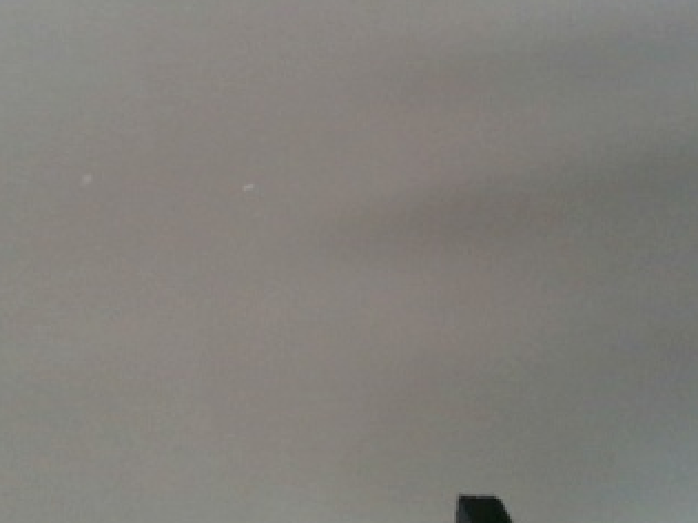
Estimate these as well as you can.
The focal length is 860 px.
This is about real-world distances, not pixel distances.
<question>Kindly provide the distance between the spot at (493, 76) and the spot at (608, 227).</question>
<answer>5.0 in</answer>
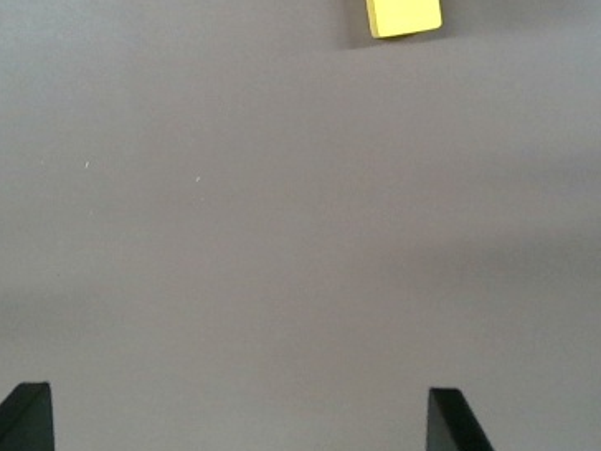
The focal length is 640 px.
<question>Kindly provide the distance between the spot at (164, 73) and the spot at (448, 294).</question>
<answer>12.7 in</answer>
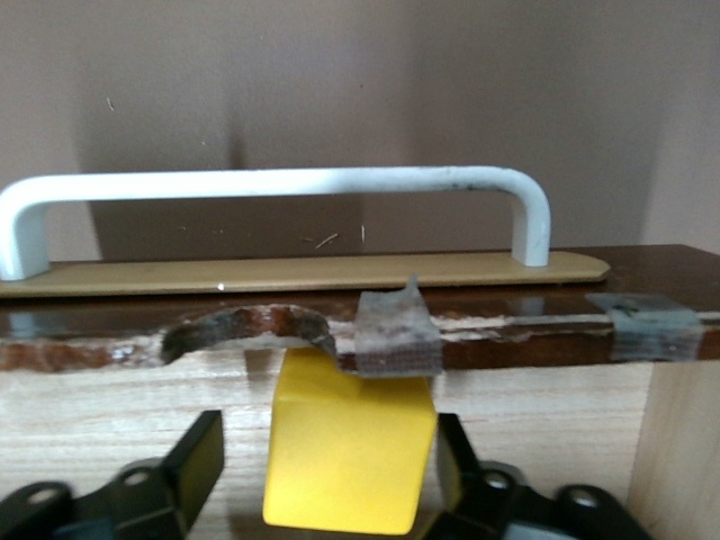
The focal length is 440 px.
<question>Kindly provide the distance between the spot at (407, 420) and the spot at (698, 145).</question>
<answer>10.8 in</answer>
